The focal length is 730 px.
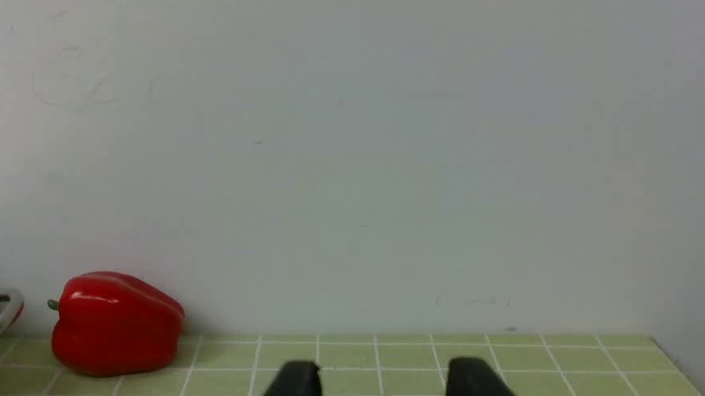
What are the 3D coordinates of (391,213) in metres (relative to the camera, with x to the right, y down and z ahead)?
(0.030, 0.012, 0.562)

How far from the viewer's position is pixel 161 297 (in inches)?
21.23

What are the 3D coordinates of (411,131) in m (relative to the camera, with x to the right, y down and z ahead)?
(0.043, -0.049, 0.540)

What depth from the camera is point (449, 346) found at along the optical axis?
577mm

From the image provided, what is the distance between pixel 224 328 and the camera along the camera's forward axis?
58.8 cm

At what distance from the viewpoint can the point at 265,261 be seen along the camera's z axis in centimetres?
57.0

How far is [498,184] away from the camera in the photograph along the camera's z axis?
557mm

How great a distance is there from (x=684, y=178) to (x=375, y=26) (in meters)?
0.27

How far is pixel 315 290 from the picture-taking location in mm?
581

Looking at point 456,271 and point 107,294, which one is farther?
point 456,271

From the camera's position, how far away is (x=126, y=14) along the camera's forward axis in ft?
1.66

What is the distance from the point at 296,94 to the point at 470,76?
4.93 inches

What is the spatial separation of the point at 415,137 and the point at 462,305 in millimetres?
147

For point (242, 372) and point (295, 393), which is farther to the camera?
point (242, 372)

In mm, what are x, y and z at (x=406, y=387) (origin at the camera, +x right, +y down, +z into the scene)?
(38, 135, 519)

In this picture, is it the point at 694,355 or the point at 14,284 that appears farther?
the point at 694,355

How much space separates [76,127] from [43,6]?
83 millimetres

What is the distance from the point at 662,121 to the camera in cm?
54.6

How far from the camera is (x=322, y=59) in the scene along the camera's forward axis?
0.52 metres

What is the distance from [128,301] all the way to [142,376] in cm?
5.9

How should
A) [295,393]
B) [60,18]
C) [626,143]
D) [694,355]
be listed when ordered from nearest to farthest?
[295,393]
[60,18]
[626,143]
[694,355]

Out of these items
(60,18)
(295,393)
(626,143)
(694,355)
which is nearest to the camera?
(295,393)

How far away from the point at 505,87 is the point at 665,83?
0.12 m
